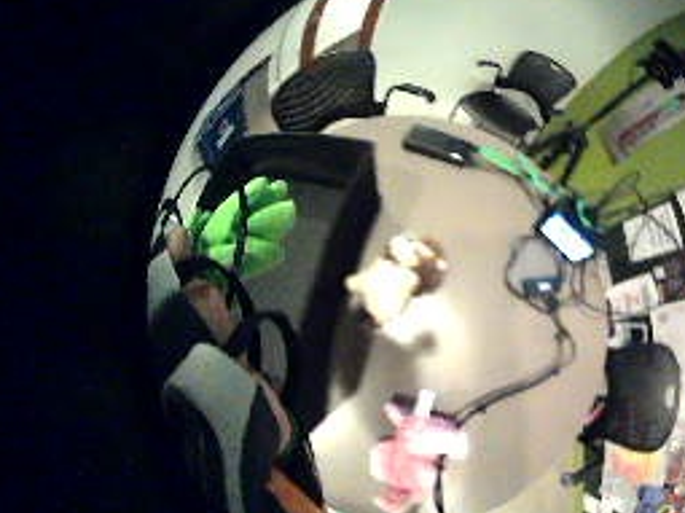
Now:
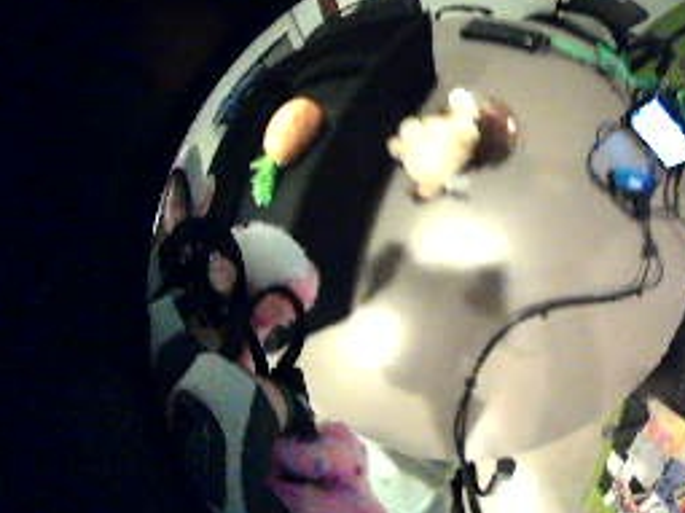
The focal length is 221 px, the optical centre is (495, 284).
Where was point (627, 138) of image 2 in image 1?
[538, 245]
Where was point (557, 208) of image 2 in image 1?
[482, 321]
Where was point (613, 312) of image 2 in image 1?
[539, 393]
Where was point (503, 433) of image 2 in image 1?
[469, 496]
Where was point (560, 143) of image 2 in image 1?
[482, 264]
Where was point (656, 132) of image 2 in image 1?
[562, 236]
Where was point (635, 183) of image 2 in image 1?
[544, 286]
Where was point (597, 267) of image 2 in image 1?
[519, 361]
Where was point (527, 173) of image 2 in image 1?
[457, 296]
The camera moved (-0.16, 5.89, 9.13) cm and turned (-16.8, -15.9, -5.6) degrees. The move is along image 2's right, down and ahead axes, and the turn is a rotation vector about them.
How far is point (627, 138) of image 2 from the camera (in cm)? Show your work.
Match in image 1: (538, 245)
Lens distortion: too large to triangulate
Depth by eye ≈ 28.0 cm
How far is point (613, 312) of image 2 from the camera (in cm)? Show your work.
Match in image 1: (539, 393)
Lens distortion: too large to triangulate
Depth by eye ≈ 29.9 cm
